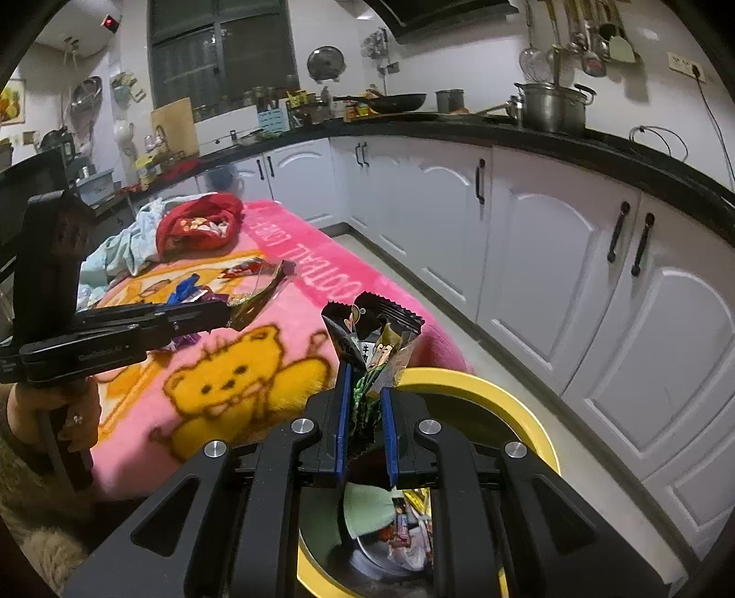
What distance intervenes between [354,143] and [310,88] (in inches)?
40.04

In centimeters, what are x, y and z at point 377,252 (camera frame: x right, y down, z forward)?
(7.3, -28.1, 158.9)

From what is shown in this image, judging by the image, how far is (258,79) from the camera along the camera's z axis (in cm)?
153.7

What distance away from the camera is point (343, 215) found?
1.788 m

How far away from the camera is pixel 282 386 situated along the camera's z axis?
0.251 metres

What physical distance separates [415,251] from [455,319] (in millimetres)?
325

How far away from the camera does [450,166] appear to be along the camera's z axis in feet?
2.441

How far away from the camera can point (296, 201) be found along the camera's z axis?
5.297ft

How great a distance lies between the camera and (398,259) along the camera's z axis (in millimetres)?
1315

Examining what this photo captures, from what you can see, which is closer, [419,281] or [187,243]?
[187,243]

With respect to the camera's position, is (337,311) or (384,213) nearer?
(337,311)

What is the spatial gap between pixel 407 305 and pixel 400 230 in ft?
3.042

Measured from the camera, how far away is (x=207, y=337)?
1.051 feet

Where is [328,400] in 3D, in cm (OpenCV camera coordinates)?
(-1.3, 3.4, 9.3)

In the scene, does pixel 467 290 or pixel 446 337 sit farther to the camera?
pixel 467 290

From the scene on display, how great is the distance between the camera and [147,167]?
138.3cm

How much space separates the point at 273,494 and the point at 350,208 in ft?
5.628

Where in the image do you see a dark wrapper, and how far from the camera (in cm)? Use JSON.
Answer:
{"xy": [372, 331], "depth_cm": 12.8}
